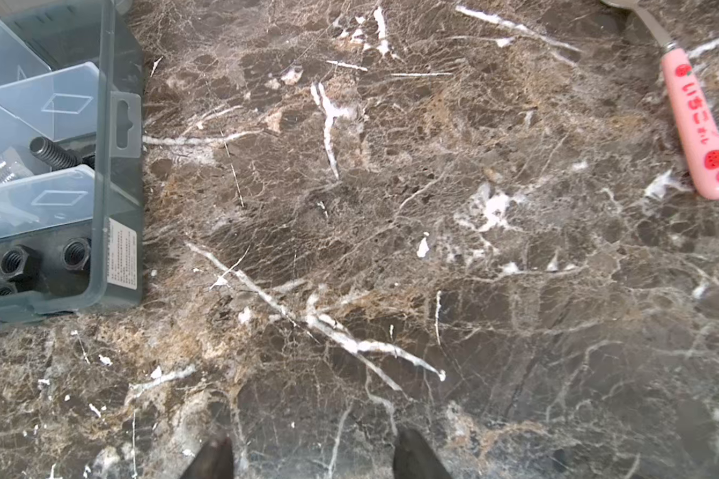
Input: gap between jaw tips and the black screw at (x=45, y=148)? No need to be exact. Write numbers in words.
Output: twenty-four centimetres
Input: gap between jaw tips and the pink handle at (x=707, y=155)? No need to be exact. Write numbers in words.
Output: twenty-five centimetres
